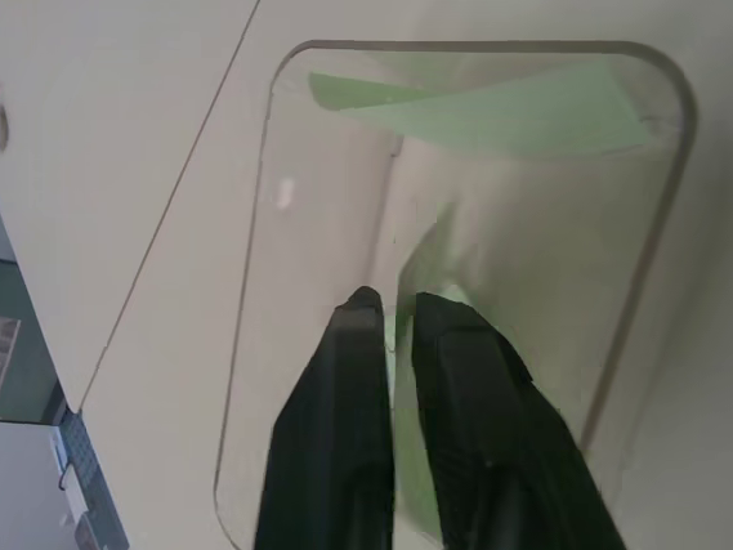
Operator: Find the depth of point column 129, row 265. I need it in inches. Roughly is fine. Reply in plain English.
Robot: Seen from the camera, point column 129, row 265 lies at a depth of 14 in.
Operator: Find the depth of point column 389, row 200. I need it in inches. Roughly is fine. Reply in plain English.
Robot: Seen from the camera, point column 389, row 200 lies at a depth of 7 in.
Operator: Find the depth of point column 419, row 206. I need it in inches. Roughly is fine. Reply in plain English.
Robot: Seen from the camera, point column 419, row 206 lies at a depth of 7 in.
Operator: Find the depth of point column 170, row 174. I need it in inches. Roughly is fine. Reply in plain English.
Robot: Seen from the camera, point column 170, row 174 lies at a depth of 12 in.
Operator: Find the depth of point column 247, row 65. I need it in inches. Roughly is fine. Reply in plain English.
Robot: Seen from the camera, point column 247, row 65 lies at a depth of 10 in.
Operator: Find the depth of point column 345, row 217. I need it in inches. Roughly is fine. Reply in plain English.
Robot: Seen from the camera, point column 345, row 217 lies at a depth of 8 in.
